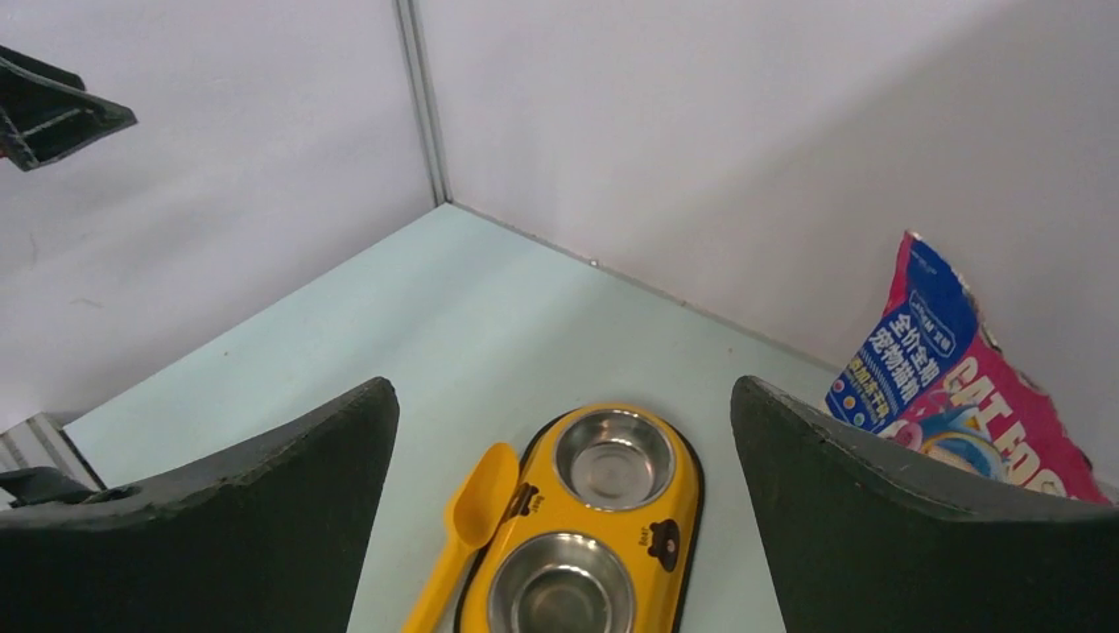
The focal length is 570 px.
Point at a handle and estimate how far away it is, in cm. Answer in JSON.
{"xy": [429, 607], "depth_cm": 54.8}
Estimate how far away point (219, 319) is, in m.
0.91
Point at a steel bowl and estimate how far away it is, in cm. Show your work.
Position in the image: (561, 590)
Edge pixels: (492, 582), (631, 582)
Apparent size = 631 - 492 = 139 px
Actual size: about 13.4 cm
Depth = focal length * actual size / apparent size = 570 * 13.4 / 139 = 54.9 cm
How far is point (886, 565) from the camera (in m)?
0.08
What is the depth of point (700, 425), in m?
0.73
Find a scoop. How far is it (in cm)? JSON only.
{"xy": [479, 501], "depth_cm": 62.0}
